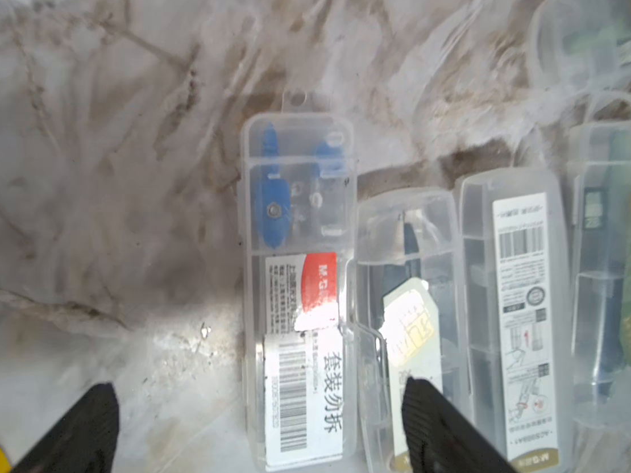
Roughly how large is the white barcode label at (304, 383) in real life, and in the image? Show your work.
Physical size ≈ 4.9 cm
Edge pixels: (302, 332), (308, 464)
Size in pixels = √((308 − 302)² + (464 − 332)²) = 132 px
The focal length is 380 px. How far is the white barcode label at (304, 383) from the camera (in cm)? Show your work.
Distance from the camera = focal length × physical size / size in pixels = 380 × 4.9 / 132 = 14.1 cm
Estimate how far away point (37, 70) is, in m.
0.13
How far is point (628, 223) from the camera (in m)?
0.17
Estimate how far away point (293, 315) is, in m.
0.14
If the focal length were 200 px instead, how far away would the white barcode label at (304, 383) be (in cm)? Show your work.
Distance from the camera = focal length × physical size / size in pixels = 200 × 4.9 / 132 = 7.4 cm
